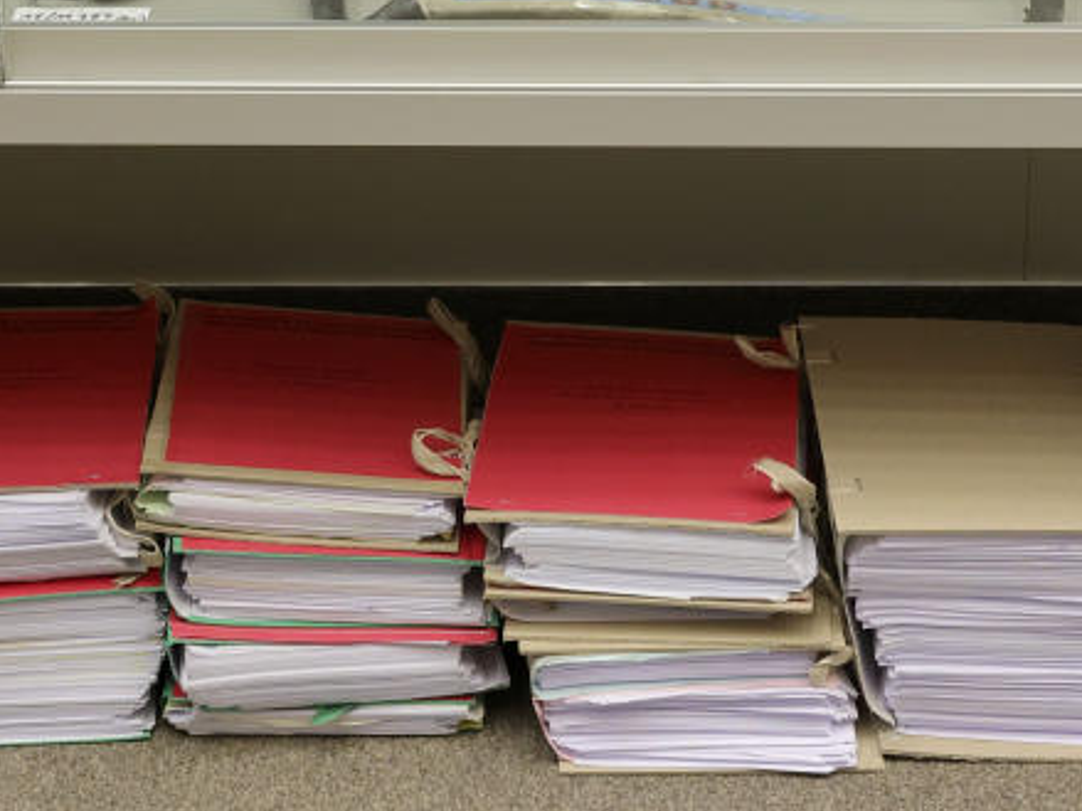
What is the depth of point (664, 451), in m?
2.047
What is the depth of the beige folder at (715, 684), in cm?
204.3
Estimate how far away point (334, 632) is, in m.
2.076
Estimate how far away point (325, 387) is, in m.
2.176
